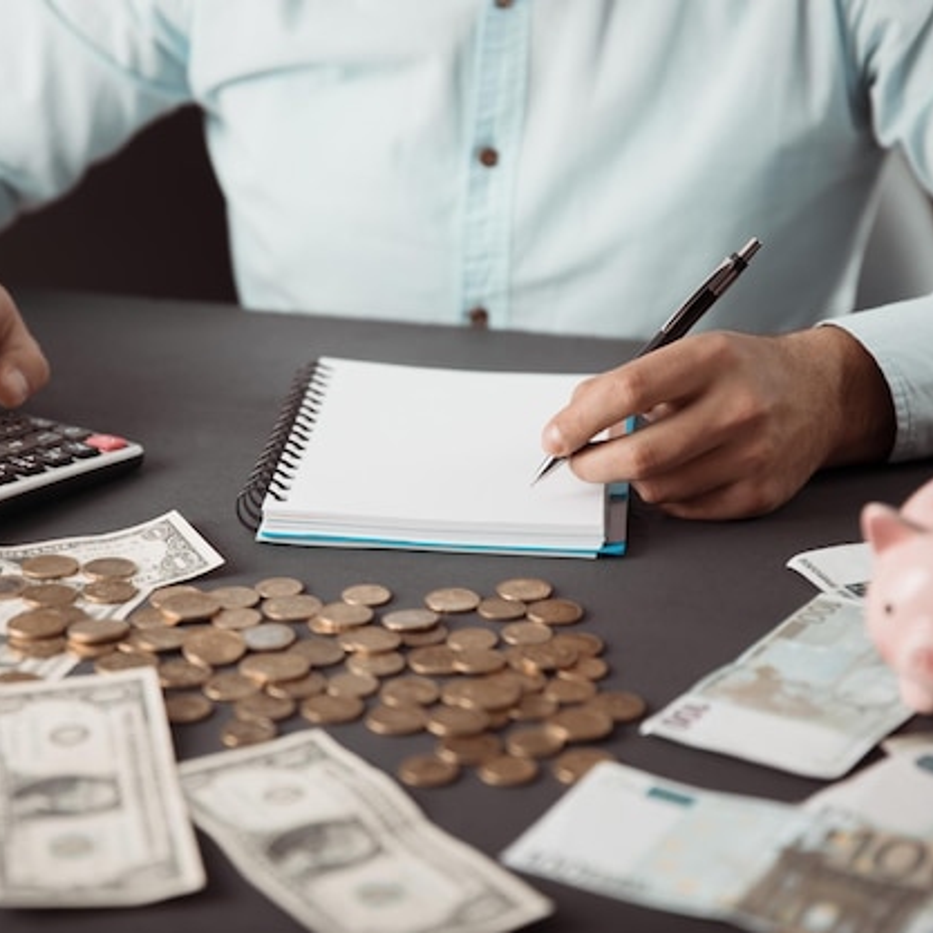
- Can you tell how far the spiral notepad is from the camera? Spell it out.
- One hundred fifteen centimetres.
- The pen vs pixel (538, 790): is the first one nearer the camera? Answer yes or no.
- No.
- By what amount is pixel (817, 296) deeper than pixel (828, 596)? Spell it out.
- Fifty centimetres.
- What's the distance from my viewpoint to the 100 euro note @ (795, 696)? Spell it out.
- Ninety-six centimetres.
